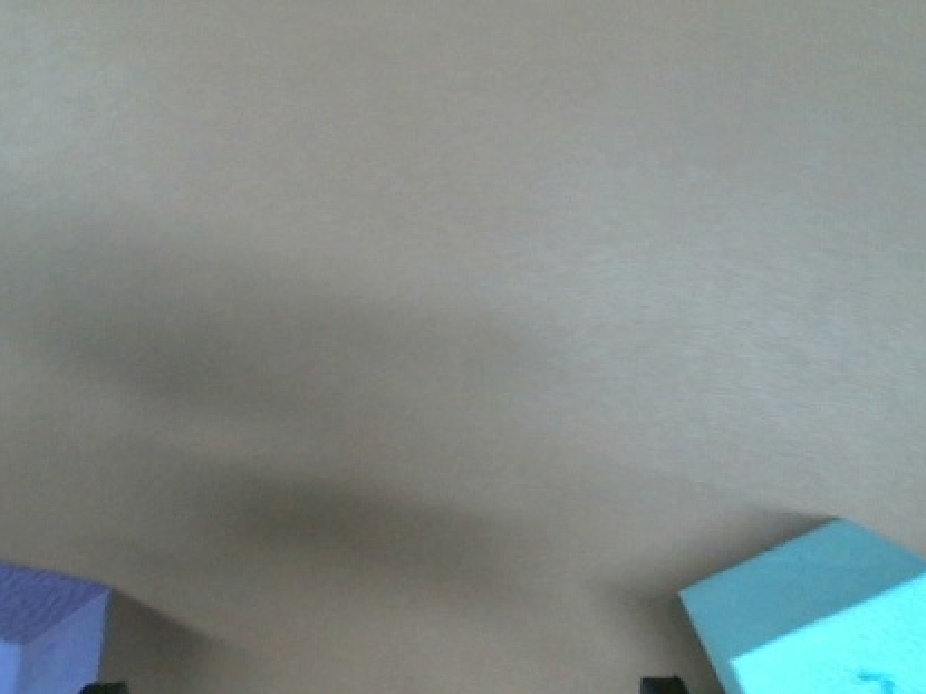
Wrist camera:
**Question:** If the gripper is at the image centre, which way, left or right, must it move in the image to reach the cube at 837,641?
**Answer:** right

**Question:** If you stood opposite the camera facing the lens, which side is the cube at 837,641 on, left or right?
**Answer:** left

